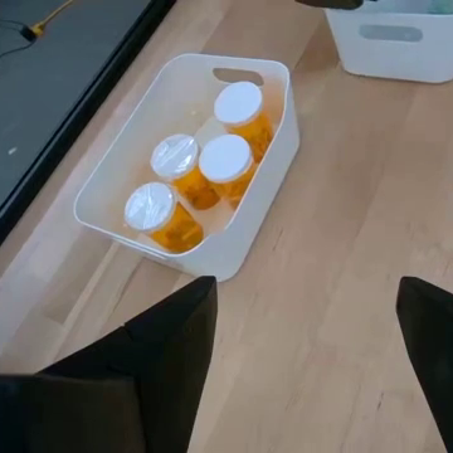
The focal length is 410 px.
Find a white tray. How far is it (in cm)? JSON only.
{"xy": [176, 106], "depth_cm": 43.0}
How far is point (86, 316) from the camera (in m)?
0.40
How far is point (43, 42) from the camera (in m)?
2.41
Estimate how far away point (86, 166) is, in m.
0.50
